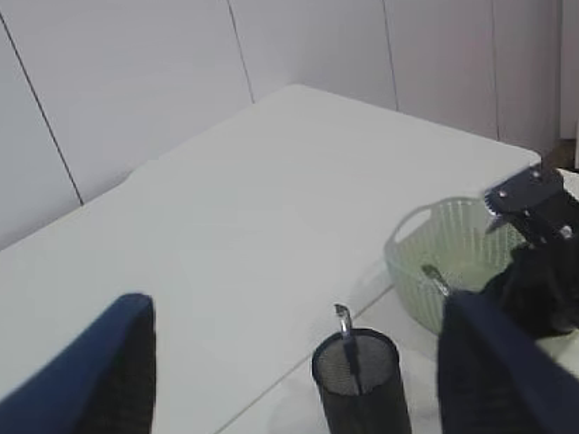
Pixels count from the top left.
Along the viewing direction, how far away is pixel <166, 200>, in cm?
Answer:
It's 115.3 cm away.
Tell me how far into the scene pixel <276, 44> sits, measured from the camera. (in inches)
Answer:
I'd say 53.9 in.
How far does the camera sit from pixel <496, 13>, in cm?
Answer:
That's 181.7 cm.
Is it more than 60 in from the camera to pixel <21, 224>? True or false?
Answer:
false
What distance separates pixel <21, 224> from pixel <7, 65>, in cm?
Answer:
I'd say 27.1 cm.
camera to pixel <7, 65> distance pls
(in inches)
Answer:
I'd estimate 41.2 in.
